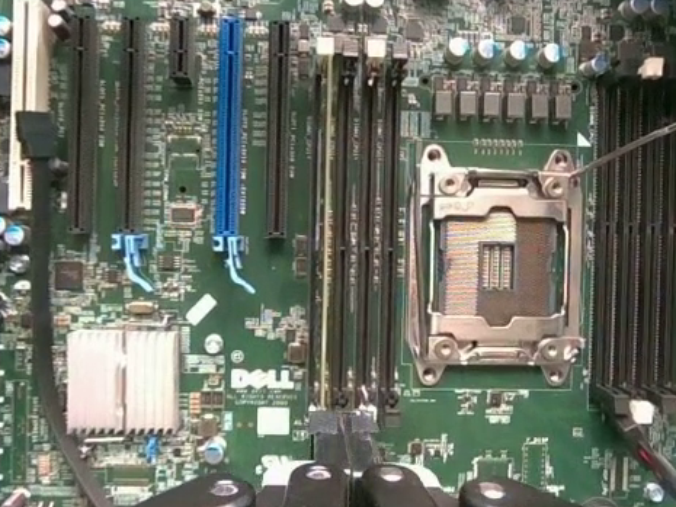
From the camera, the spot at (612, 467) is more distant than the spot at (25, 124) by 0.05 m.
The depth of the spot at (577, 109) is 0.26 m.
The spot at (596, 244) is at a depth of 0.26 m.
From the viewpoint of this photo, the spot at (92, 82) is 0.23 m away.
